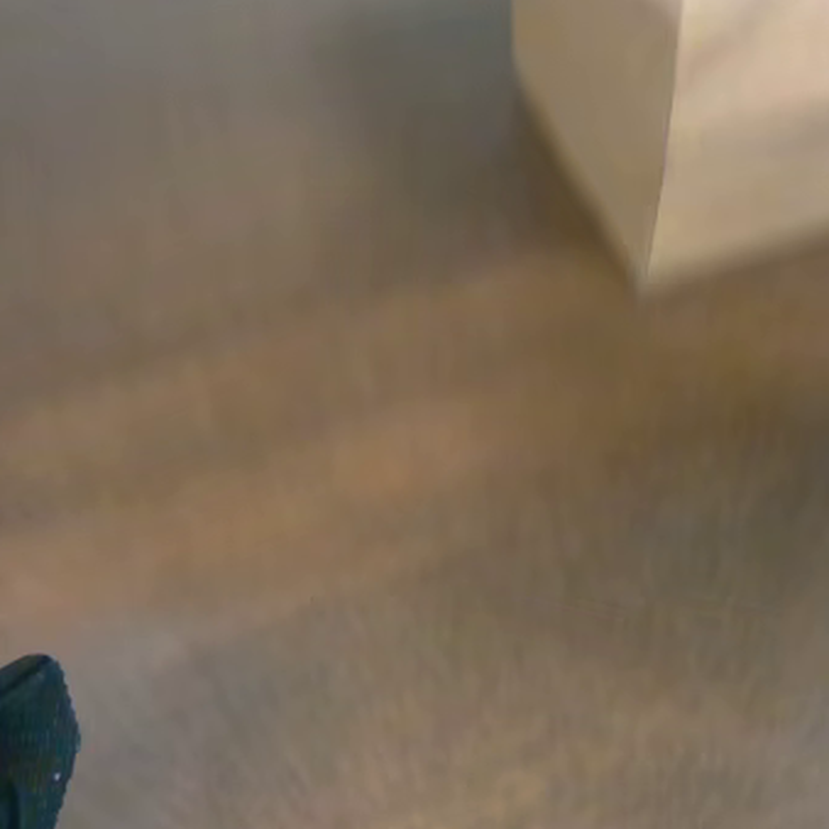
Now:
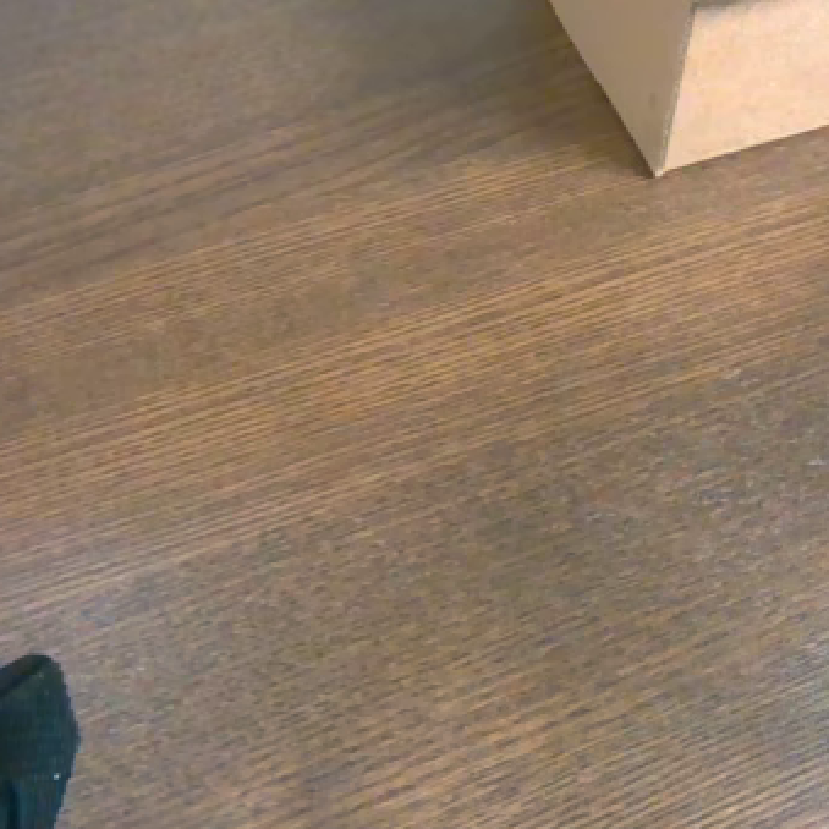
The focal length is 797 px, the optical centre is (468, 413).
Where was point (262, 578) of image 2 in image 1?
[297, 640]
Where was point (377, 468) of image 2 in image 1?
[397, 542]
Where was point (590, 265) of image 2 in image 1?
[583, 359]
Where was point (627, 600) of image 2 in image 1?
[616, 659]
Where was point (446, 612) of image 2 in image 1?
[458, 671]
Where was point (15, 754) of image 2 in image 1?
on the gripper
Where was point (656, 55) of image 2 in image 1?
[637, 181]
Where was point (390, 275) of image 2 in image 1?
[407, 369]
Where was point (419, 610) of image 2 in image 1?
[434, 668]
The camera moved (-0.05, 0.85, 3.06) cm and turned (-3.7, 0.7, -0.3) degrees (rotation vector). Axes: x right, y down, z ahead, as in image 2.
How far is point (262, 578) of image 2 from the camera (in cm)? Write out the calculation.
In image 1: (297, 640)
Lens distortion: small
With the camera's turn undone = (297, 640) rotated by (3.7, -0.7, 0.3) degrees = (289, 585)
Parallax in x = 289 - 262 = 27 px
Pixels from centre = 289 - 468 = -179 px
Depth = (focal length × move right - pixels from centre × move ahead) / parallax = (797 × (-0.05) - (-179) × 3.06) / 27 = (-39.85 - (-547.74)) / 27 = 507.89 / 27 = 18.8 cm
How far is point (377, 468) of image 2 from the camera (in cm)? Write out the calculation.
In image 1: (397, 542)
Lens distortion: small
With the camera's turn undone = (397, 542) rotated by (3.7, -0.7, 0.3) degrees = (387, 489)
Parallax in y = 489 - 468 = 21 px
Pixels from centre = 489 - 413 = 76 px
Depth = (focal length × move down - pixels from centre × move ahead) / parallax = (797 × 0.85 - 76 × 3.06) / 21 = (677.45 - 232.56) / 21 = 444.89 / 21 = 21.2 cm
